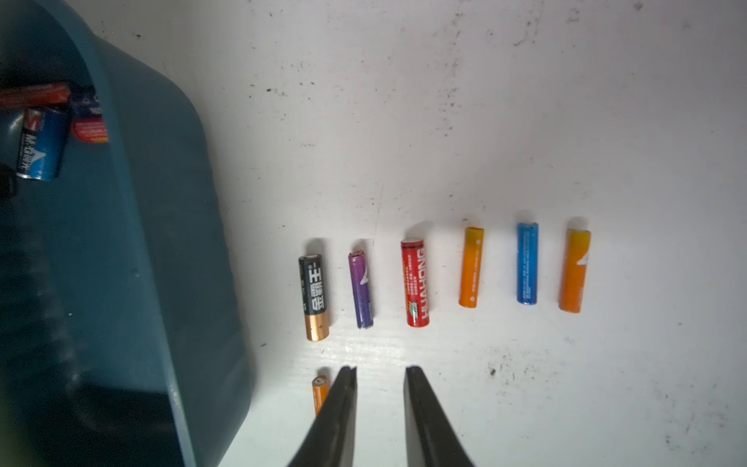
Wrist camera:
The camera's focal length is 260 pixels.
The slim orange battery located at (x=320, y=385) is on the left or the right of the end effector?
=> left
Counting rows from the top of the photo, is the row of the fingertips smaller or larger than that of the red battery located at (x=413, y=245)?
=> larger
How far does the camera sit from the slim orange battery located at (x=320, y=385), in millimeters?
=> 165
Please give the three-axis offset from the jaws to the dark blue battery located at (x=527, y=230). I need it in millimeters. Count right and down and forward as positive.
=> (82, -25, 65)
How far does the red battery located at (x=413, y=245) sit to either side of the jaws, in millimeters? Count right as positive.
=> 21
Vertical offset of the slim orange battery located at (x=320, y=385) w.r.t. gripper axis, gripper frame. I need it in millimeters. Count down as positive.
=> 66
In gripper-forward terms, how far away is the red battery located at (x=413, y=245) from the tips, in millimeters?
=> 63
